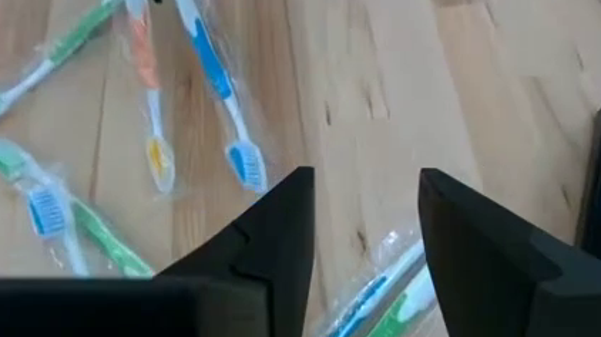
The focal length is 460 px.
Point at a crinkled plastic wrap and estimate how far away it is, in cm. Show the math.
Position in the image: (388, 305)
Opposite edges: (353, 291), (410, 334)
Apparent size = sqrt((410 - 353)**2 + (334 - 291)**2) = 71 px
Real size ~ 3.4 cm
Depth = focal length * real size / apparent size = 460 * 3.4 / 71 = 22.0 cm
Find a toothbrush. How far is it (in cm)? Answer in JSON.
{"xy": [242, 152], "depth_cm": 25.9}
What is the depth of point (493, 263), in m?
0.07
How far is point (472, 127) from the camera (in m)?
0.28
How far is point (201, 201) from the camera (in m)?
0.26
